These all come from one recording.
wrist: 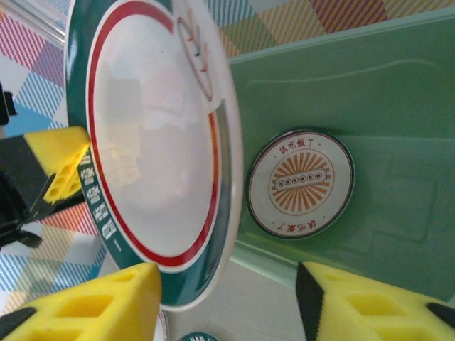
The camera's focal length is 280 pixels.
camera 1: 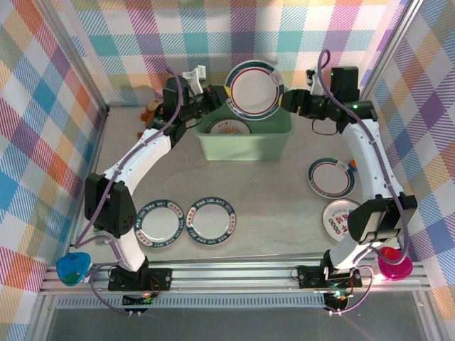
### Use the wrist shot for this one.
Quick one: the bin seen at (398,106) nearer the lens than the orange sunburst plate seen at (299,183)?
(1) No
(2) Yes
2

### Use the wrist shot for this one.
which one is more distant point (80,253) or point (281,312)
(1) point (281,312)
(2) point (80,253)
2

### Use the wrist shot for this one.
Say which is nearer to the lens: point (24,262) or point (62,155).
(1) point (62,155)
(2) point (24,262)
1

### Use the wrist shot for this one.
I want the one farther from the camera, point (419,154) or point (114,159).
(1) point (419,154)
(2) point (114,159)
1

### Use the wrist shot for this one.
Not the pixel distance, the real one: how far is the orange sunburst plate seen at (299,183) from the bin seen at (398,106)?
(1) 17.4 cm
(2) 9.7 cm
1

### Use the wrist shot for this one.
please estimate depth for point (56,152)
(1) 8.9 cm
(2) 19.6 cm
2

